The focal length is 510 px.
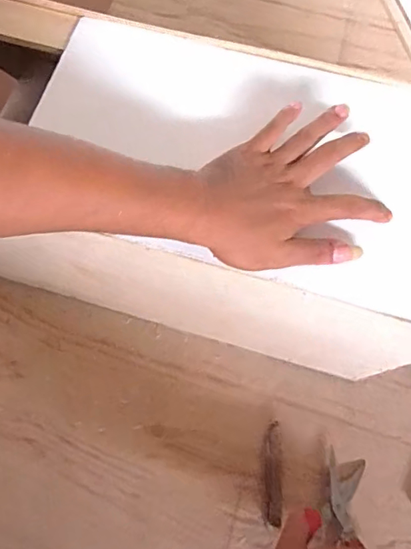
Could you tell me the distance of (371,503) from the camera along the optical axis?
2.219ft

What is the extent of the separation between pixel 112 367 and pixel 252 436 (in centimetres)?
19.6

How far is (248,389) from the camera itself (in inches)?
28.03

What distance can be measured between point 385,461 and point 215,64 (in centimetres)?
52.0

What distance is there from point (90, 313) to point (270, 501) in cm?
31.6

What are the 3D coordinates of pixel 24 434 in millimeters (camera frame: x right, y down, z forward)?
(-224, 191, 662)

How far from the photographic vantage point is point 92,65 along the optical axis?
47.9 cm

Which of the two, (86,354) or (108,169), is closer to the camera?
(108,169)

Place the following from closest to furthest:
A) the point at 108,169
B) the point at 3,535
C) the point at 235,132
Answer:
the point at 108,169, the point at 235,132, the point at 3,535

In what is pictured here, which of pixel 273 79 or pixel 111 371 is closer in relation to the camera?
pixel 273 79

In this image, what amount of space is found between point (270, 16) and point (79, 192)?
0.717 m

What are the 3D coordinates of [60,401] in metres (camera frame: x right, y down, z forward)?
(-0.185, 0.155, 0.677)

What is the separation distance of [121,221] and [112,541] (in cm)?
44.1

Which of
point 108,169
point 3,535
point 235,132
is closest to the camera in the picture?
point 108,169

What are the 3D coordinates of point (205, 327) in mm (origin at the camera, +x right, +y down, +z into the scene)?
(-2, 64, 697)

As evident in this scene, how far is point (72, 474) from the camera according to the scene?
0.657 meters

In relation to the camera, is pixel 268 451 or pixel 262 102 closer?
pixel 262 102

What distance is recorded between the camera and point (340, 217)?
1.401 ft

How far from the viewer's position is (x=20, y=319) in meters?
0.695

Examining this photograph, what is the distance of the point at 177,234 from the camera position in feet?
1.277

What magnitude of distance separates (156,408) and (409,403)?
32.5 cm

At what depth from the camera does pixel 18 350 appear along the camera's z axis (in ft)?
2.253

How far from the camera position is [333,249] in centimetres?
42.1
